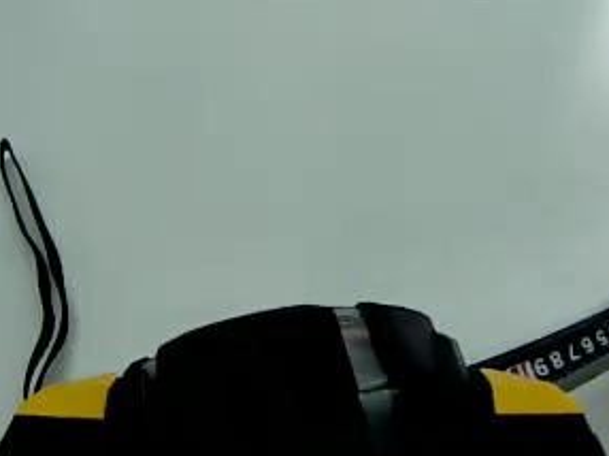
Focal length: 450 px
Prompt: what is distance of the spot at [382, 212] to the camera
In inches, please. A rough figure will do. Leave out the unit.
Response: 8

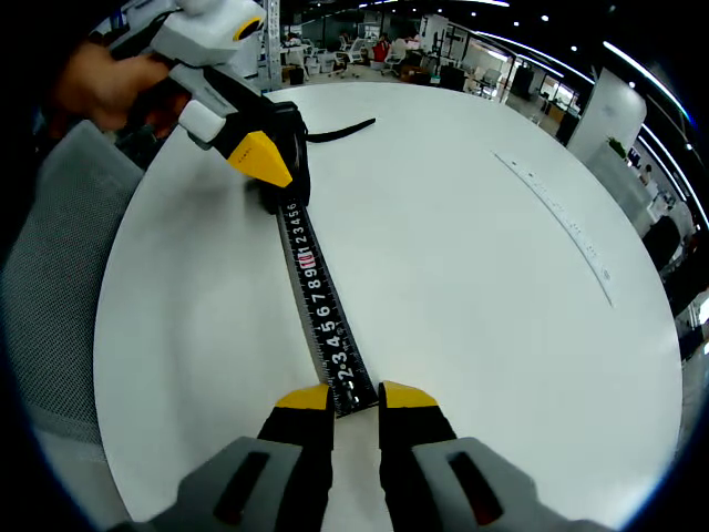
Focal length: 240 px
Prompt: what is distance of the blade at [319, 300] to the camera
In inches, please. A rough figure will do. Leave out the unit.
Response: 5

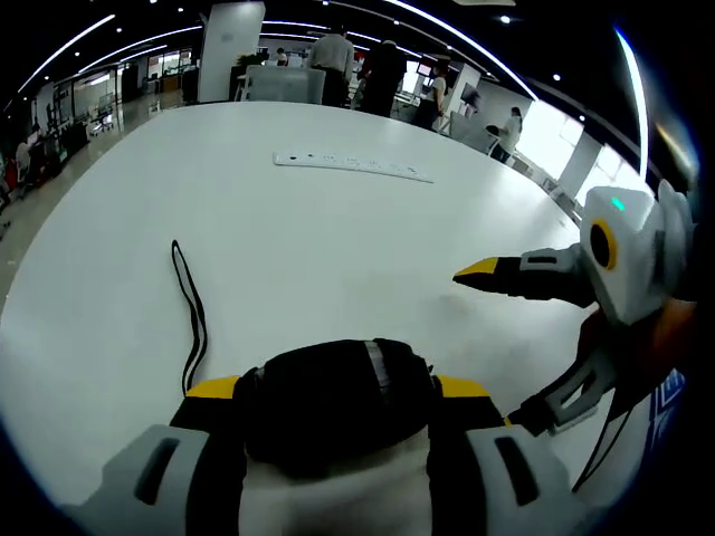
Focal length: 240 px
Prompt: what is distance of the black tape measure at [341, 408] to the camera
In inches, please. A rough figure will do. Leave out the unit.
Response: 3

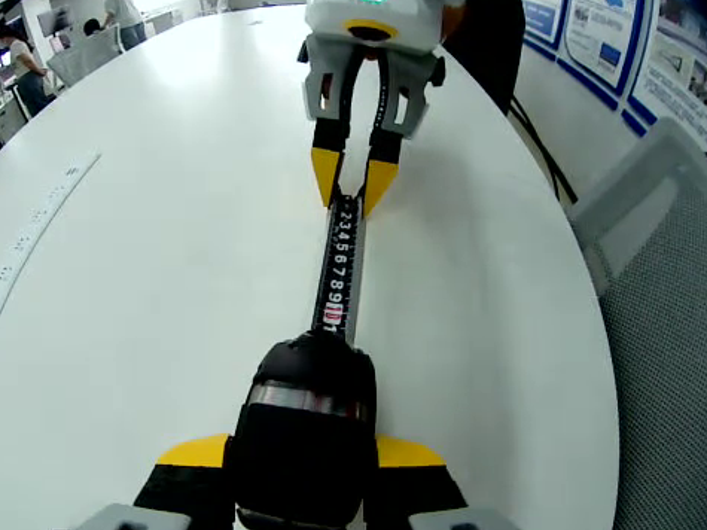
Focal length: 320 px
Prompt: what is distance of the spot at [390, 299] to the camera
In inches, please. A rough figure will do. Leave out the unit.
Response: 8

